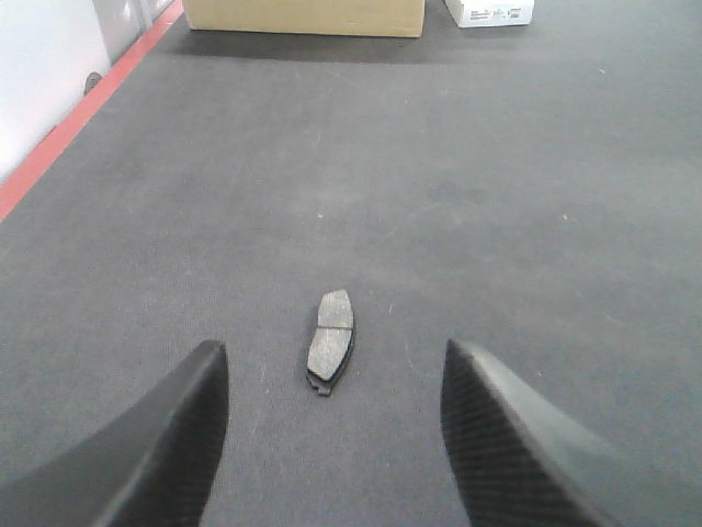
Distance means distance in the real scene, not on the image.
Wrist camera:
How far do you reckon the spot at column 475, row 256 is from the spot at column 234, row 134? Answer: 394 millimeters
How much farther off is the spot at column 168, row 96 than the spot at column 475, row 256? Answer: 304 millimeters
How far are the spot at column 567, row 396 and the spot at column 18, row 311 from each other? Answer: 501 millimeters
